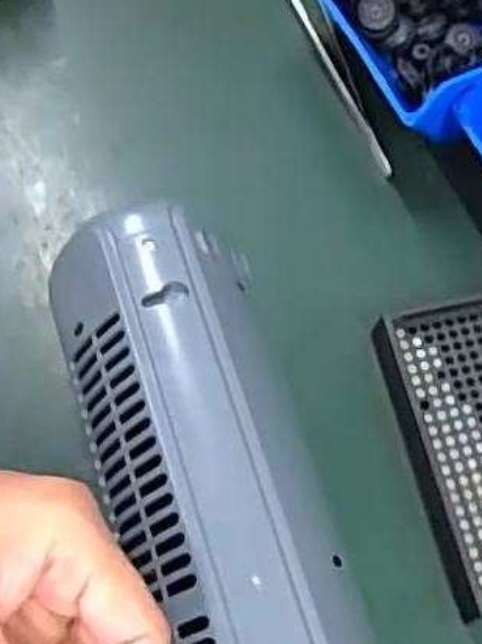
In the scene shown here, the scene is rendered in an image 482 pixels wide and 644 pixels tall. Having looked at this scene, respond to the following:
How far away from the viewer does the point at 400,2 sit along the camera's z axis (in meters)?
0.495

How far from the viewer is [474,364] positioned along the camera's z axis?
0.424m

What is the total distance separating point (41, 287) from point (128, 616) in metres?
0.204

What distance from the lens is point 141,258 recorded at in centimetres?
36.3

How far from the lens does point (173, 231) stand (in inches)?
14.58

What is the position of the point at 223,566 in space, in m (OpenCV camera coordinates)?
(-0.006, 0.083, 0.315)

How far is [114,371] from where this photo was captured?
0.356 meters

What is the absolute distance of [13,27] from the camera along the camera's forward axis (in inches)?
20.66

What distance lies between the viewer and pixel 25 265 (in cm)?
44.6

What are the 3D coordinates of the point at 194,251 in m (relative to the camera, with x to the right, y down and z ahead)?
(-0.019, -0.028, 0.369)

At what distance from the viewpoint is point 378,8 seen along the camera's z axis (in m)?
0.490

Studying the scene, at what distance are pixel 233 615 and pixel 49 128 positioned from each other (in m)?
0.306

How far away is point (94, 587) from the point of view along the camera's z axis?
28.4 centimetres

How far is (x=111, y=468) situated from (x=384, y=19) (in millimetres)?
286

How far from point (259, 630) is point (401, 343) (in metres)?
0.164

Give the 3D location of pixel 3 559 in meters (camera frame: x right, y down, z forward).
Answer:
(-0.072, 0.072, 0.279)
